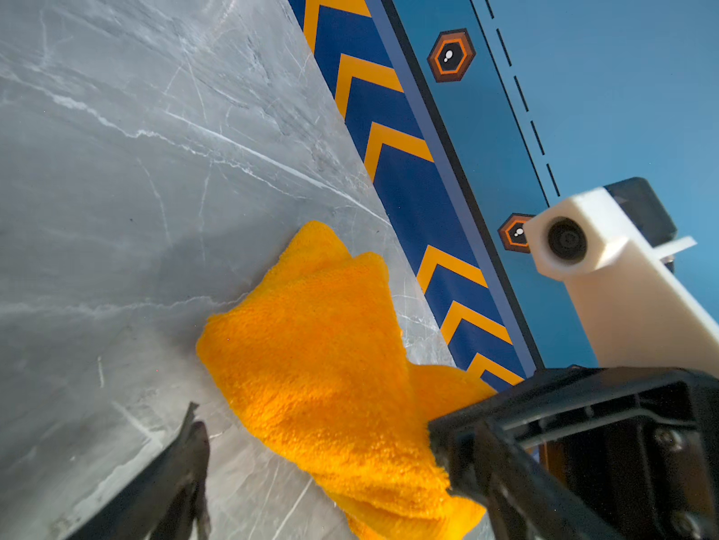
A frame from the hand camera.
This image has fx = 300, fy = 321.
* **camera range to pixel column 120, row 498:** 7 cm.
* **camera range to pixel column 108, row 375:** 11 cm.
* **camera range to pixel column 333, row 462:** 13 cm.
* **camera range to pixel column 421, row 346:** 32 cm.
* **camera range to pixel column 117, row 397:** 12 cm.
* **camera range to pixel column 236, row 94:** 21 cm.
